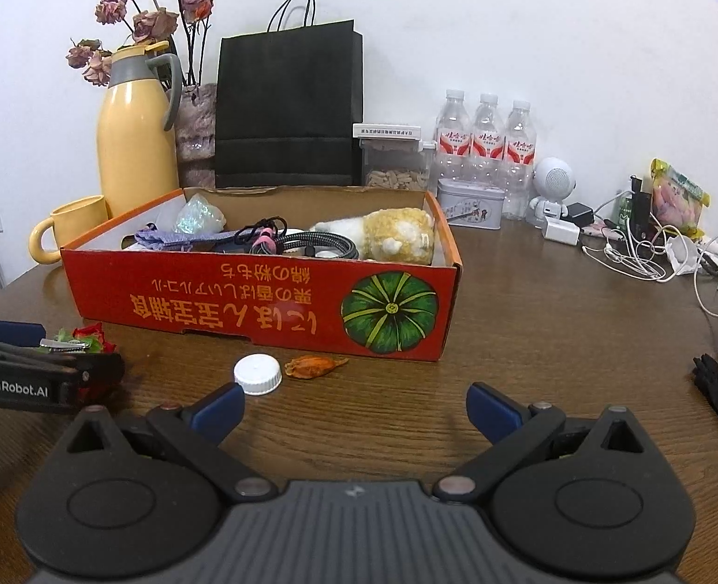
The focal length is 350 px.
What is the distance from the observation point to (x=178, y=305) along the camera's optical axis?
229 millimetres

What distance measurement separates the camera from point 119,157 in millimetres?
406

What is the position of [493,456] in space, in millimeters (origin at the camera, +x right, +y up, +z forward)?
(29, -35, 65)

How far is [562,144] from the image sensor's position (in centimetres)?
55.1

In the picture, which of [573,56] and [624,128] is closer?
[573,56]

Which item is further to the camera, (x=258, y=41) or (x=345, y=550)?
(x=258, y=41)

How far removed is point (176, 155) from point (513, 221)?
62.6 cm

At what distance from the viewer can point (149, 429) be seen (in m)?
0.074

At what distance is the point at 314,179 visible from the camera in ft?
1.807

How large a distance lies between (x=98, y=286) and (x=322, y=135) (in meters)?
0.409

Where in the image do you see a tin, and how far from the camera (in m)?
(472,204), 0.510 m

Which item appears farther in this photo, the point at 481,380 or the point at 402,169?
the point at 402,169

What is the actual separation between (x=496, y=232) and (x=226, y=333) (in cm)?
42.9

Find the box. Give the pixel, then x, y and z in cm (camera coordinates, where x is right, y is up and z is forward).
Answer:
(246,309), at (-7.5, -1.1, 22.3)

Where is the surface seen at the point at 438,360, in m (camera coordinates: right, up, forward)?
(0.054, -0.046, 0.230)

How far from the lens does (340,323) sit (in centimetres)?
22.0

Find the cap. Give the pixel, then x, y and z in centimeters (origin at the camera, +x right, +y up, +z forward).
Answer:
(258, 373), at (-6.1, -4.9, 20.0)

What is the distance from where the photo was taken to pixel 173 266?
21.2 centimetres

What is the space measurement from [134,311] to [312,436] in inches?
7.09

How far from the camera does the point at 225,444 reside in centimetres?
16.1
